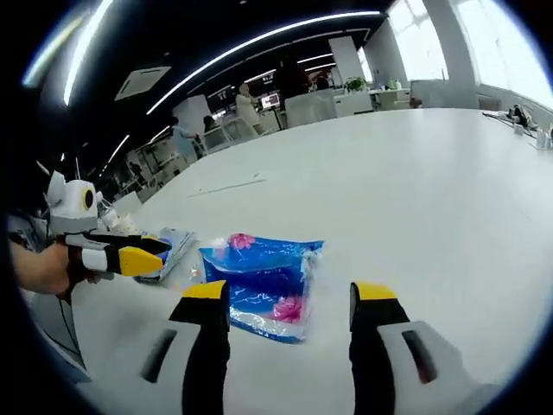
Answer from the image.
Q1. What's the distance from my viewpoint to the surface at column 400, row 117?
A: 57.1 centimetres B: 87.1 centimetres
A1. A: 57.1 centimetres

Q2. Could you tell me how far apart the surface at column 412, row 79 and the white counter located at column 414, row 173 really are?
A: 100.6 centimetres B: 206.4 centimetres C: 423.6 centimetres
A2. C: 423.6 centimetres

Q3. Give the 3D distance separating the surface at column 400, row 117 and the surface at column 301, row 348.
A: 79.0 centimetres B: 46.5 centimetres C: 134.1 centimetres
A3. A: 79.0 centimetres

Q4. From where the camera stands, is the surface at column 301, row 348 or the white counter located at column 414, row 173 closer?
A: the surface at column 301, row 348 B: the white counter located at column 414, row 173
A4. A: the surface at column 301, row 348

